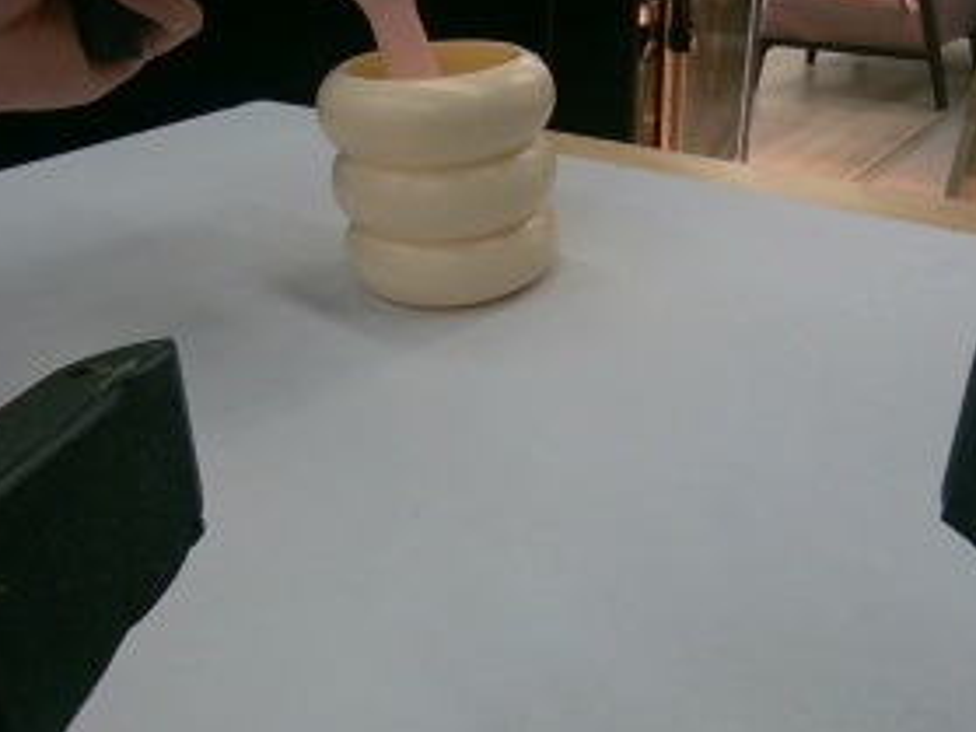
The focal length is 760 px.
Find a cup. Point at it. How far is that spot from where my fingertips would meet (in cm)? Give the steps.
Where the fingertips would meet: at (576, 422), depth ≈ 11.2 cm
Cup: at (442, 173), depth ≈ 31.1 cm
Ahead = object depth - fingertip depth = 31.1 - 11.2 = 19.9 cm
Right of the fingertips ≈ -3.9 cm
Down from the fingertips ≈ -9.0 cm
Straight-line distance = √(ahead² + right² + down²) = √(19.9² + (-3.9)² + (-9.0)²) = 22.2 cm
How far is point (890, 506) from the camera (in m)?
0.225
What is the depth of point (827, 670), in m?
0.181
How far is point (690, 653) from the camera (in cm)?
18.8
